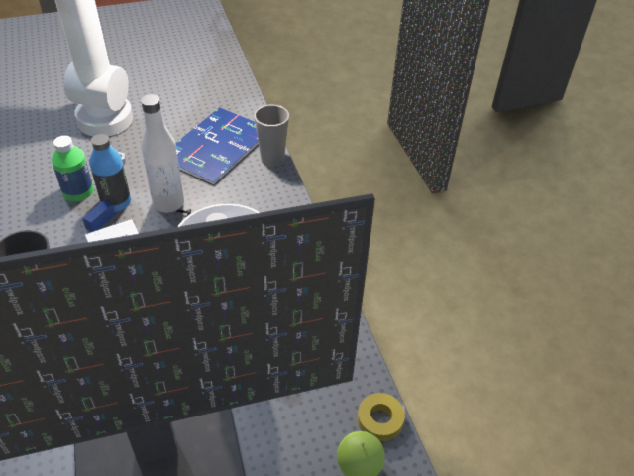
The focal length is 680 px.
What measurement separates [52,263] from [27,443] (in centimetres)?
31.0

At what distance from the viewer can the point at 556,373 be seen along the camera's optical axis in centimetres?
210.0

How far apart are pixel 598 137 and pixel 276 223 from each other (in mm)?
2637

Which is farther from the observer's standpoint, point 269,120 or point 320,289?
point 269,120

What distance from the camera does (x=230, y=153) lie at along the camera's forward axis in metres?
1.372

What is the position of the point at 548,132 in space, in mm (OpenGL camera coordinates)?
(1003, 457, -2937)

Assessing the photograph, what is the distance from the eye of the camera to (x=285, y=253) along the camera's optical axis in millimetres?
677

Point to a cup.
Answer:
(271, 134)

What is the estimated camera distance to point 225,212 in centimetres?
122.3

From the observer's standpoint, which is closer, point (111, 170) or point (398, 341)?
point (111, 170)

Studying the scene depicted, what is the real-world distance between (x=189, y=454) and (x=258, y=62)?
8.460 feet

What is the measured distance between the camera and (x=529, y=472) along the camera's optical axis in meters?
1.877

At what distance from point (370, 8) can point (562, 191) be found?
1578mm

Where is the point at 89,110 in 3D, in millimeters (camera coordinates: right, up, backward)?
(-468, 262, -1394)

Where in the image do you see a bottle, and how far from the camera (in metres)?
[160, 159], 1.173 metres

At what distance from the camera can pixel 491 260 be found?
241.5cm

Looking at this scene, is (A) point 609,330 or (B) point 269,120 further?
(A) point 609,330

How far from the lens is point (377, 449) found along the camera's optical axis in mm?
897

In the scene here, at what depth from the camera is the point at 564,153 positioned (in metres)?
2.842
